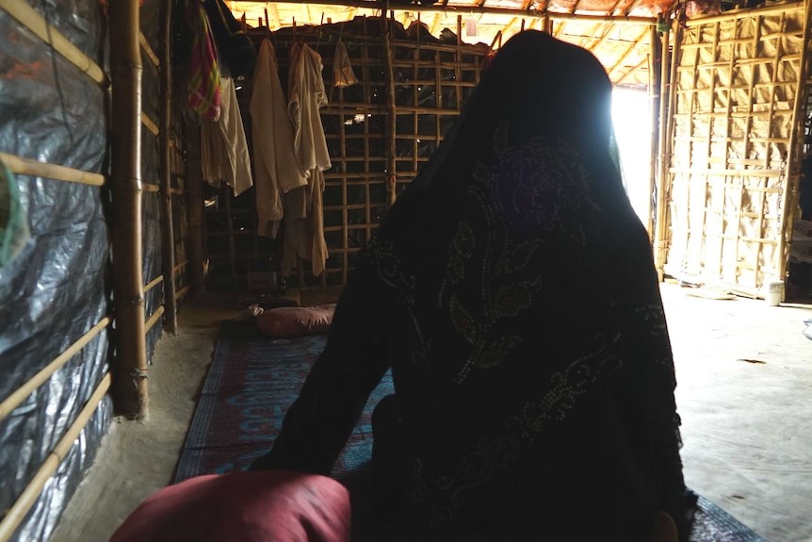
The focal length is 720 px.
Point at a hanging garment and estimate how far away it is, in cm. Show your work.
Position in the image: (308, 161)
Edges: (308, 46), (314, 274)
Size in the image = √((314 − 308)² + (274 − 46)²) = 228 px
Real size ≈ 141.1 cm
Distance = focal length × real size ÷ size in the image = 720 × 141.1 ÷ 228 = 445.6 cm
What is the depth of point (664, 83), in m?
5.20
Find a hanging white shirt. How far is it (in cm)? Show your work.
Position in the image: (272, 143)
Edges: (267, 40), (274, 236)
Size in the image = √((274 − 267)² + (236 − 40)²) = 196 px
Real size ≈ 120.5 cm
Distance = focal length × real size ÷ size in the image = 720 × 120.5 ÷ 196 = 442.7 cm
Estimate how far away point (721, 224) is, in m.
4.94
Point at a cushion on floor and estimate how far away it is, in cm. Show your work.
Position in the image: (296, 320)
Edges: (257, 325), (332, 317)
Size in the image = √((332 − 257)² + (325 − 317)²) = 75 px
Real size ≈ 39.2 cm
Distance = focal length × real size ÷ size in the image = 720 × 39.2 ÷ 75 = 376.3 cm
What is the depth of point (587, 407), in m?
1.72
